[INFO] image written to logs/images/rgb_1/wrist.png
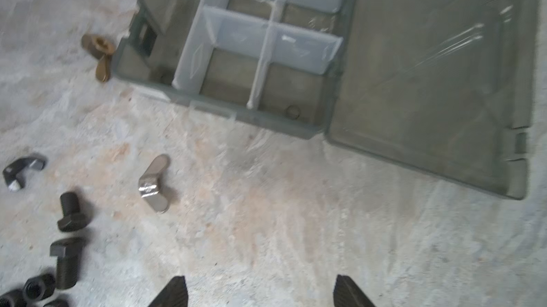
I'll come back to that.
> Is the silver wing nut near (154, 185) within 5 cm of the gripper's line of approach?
no
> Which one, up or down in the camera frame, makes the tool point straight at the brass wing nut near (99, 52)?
up
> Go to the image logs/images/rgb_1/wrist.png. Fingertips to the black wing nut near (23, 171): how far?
roughly 29.6 cm
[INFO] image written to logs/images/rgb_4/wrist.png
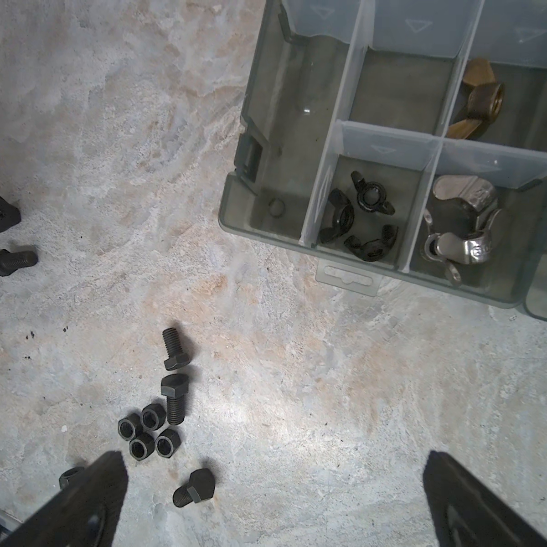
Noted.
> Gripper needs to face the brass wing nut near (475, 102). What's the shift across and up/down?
right by 13.5 cm, up by 10.2 cm
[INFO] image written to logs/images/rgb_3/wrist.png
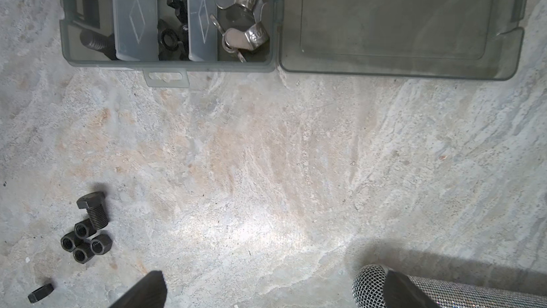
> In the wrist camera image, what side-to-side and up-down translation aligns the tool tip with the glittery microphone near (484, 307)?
right by 19.2 cm, down by 11.6 cm
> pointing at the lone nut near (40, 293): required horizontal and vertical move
left by 31.1 cm, down by 20.2 cm
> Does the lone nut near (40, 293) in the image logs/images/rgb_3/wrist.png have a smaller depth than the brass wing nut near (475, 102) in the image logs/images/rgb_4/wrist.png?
no
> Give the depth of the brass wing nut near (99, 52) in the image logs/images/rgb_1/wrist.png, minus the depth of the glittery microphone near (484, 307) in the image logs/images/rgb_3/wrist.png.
4.8 cm
